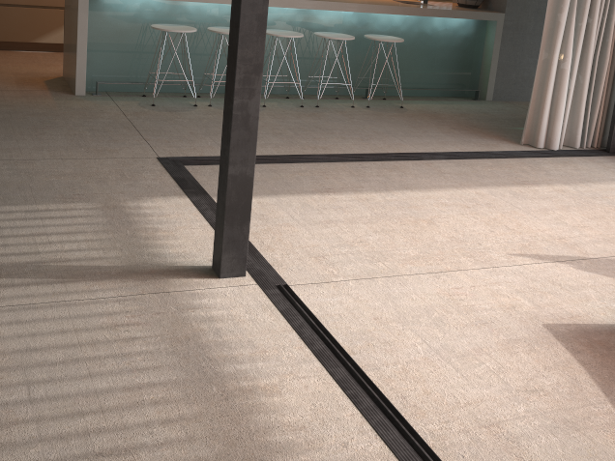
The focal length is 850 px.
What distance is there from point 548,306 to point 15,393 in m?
2.30

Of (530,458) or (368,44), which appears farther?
(368,44)

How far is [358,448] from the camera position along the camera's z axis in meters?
2.74

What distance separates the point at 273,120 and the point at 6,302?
145 inches

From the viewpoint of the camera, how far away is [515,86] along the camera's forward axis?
8652 millimetres

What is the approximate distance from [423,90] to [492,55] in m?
0.79

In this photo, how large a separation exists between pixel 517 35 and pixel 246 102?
5.59m

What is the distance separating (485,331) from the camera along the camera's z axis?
3.63m

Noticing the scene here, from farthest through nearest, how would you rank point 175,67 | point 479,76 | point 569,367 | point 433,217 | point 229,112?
1. point 479,76
2. point 175,67
3. point 433,217
4. point 229,112
5. point 569,367

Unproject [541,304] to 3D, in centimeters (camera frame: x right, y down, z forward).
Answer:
(108, 34, 394)

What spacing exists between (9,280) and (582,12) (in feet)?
15.8

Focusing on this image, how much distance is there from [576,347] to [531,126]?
11.7 feet

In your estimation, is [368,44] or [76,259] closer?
[76,259]

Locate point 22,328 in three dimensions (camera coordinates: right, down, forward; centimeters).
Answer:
(-105, 35, 328)

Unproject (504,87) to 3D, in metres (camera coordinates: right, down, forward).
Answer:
(2.02, -1.46, 8.61)

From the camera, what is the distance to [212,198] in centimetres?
487

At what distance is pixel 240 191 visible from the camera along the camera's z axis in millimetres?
3739

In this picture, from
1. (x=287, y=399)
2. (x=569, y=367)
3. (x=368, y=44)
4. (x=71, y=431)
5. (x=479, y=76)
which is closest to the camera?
(x=71, y=431)

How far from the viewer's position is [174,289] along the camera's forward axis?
3712 millimetres

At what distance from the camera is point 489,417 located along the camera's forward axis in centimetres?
301

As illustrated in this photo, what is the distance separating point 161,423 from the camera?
9.14 feet

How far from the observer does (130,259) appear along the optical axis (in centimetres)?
397

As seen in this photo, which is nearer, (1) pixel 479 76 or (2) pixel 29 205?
(2) pixel 29 205
